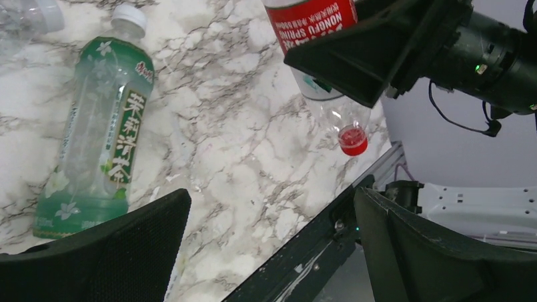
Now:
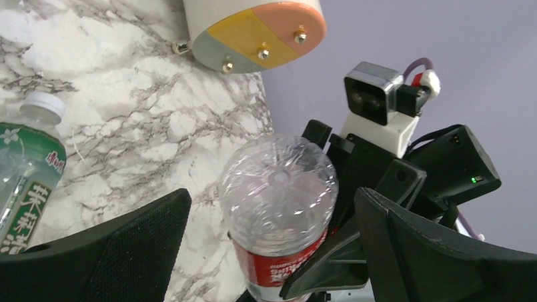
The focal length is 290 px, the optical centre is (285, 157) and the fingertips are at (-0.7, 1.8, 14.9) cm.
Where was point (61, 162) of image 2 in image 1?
[149, 72]
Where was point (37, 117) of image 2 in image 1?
[126, 31]
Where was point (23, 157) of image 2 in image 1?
[118, 67]
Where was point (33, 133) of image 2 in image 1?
[122, 45]
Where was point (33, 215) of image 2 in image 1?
[135, 119]
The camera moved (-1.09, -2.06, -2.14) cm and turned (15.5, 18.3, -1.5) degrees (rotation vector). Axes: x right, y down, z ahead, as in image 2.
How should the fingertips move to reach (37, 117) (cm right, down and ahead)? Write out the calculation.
In image 1: (126, 31)
Lens distortion: small
Without the rotation = (126, 31) rotated by (-15.5, -18.3, 1.5) degrees = (2, 91)
Disparity in x = 2 - 37 = -35 px
Pixels from centre = 2 - 285 = -283 px
Depth = (focal length · move right - pixels from centre · move ahead) / disparity = (290 · (-1.09) - (-283) · (-2.14)) / (-35) = (-316.1 - 605.62) / (-35) = -921.72 / (-35) = 26.3 cm
Right of the camera ≈ -22.8 cm
Down from the camera ≈ -3.7 cm
Offset = (right, down, depth) - fingertips = (-22.8, -3.7, 26.3) - (-0.7, 1.8, 14.9) = (-22.1, -5.5, 11.4) cm
Between the fingers? no
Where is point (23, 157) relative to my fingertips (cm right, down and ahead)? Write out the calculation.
In image 1: (118, 67)
Lens distortion: small
Without the rotation = (118, 67) rotated by (-15.5, -18.3, 1.5) degrees = (-21, 129)
Disparity in x = -21 - 23 = -44 px
Pixels from centre = -21 - 285 = -306 px
Depth = (focal length · move right - pixels from centre · move ahead) / disparity = (290 · (-1.09) - (-306) · (-2.14)) / (-44) = (-316.1 - 654.84) / (-44) = -970.94 / (-44) = 22.1 cm
Right of the camera ≈ -20.2 cm
Down from the camera ≈ -0.1 cm
Offset = (right, down, depth) - fingertips = (-20.2, -0.1, 22.1) - (-0.7, 1.8, 14.9) = (-19.5, -1.9, 7.2) cm
Between the fingers? no
